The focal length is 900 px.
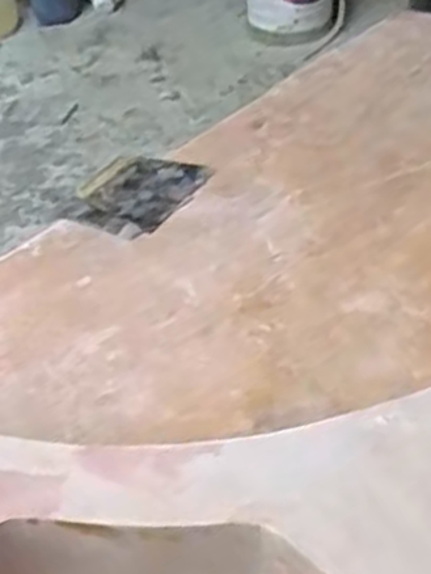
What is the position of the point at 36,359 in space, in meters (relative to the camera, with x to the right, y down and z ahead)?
(-0.137, 0.056, 0.681)

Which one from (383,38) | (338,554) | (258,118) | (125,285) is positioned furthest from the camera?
(383,38)

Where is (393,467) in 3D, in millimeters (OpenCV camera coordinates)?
(82, 83, 407)

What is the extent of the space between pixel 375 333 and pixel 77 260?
0.265 m

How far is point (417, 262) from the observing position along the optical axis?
2.391ft

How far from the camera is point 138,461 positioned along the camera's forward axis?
421 mm

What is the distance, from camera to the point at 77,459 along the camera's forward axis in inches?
16.75

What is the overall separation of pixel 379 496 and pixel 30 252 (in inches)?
18.57

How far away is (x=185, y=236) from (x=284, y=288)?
4.73 inches

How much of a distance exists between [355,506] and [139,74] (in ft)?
4.462

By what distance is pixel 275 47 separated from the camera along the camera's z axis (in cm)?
167.2

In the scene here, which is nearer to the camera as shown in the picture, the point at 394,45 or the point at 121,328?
the point at 121,328

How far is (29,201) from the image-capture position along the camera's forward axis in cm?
134.7

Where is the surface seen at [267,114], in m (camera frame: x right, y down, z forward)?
(0.054, -0.178, 0.937)

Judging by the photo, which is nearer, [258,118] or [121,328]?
[121,328]

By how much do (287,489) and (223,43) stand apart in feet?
4.617

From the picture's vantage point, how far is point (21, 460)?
17.09 inches

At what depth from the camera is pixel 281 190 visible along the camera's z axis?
83.6 cm

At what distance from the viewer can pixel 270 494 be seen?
403 mm

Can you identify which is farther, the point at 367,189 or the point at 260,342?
the point at 367,189

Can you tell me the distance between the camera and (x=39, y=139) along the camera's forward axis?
4.886ft

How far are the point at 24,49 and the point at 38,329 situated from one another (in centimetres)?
121.6

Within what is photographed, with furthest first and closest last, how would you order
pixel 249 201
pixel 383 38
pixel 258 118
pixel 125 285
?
pixel 383 38
pixel 258 118
pixel 249 201
pixel 125 285
